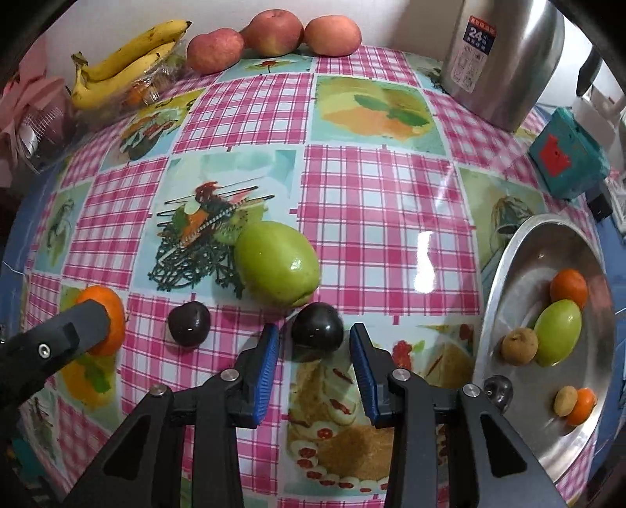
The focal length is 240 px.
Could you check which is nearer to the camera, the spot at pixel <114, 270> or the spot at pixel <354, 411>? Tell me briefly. The spot at pixel <354, 411>.
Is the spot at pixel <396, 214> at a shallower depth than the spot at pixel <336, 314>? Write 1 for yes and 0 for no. 0
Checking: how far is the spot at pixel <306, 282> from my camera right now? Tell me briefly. About 11.0 centimetres.
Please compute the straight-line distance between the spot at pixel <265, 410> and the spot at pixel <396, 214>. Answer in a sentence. It comes to 13.5 centimetres.
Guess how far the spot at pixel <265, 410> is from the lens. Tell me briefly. Somewhere near 7.8 centimetres.
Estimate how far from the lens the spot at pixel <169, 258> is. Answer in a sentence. It's about 14.8 centimetres away.
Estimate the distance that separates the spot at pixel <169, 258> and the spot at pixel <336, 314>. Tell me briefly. Around 11.9 centimetres, point to point.
